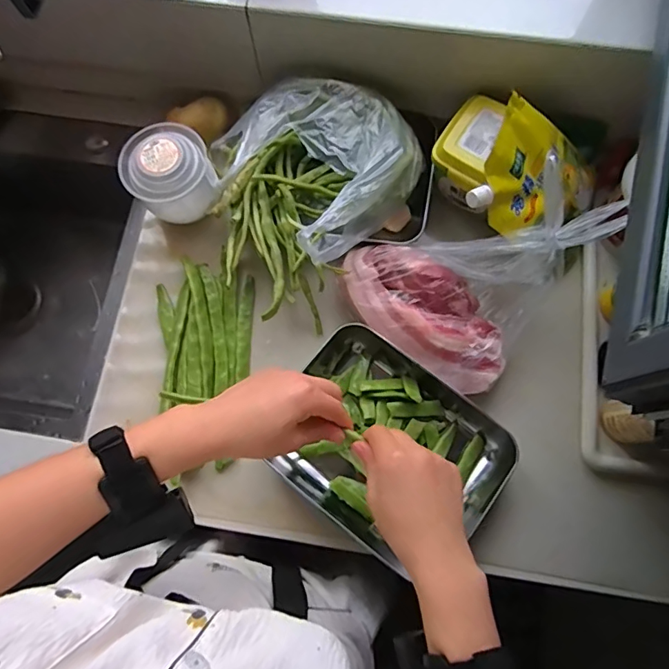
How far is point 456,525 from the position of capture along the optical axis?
371 mm

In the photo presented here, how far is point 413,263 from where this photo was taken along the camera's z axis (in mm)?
589

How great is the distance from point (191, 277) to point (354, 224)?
218 mm

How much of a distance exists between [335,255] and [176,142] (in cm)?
23.3

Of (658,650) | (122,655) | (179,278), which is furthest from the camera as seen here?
(658,650)

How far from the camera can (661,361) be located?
0.321m

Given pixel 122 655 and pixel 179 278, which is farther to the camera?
pixel 179 278

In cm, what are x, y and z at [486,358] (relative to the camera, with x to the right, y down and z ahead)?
(17.8, 2.8, 56.8)

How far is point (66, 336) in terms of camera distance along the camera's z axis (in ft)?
2.847

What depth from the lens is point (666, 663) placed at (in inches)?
36.83

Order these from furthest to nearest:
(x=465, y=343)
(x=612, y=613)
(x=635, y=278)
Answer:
(x=612, y=613) → (x=465, y=343) → (x=635, y=278)

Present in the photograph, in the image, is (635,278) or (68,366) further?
(68,366)

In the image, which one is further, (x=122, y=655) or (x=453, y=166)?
(x=453, y=166)

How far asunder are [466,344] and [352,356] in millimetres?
142

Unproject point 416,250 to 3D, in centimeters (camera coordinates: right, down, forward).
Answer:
(10.1, -10.4, 59.7)

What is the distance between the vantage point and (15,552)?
1.043 ft

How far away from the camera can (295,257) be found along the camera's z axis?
1.899 ft

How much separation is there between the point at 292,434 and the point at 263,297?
0.288 meters

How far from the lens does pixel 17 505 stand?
0.316 meters

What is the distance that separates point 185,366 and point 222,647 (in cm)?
36.7

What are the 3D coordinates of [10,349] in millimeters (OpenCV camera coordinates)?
(-566, 25, 853)

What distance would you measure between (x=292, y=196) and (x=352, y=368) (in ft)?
0.741

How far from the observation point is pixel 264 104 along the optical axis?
0.574 metres
